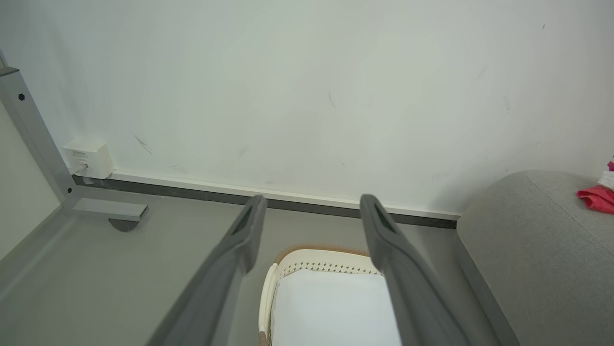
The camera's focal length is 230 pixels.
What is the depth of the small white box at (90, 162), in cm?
62.1
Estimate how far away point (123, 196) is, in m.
0.695
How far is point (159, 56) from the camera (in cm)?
49.8
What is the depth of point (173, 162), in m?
0.664
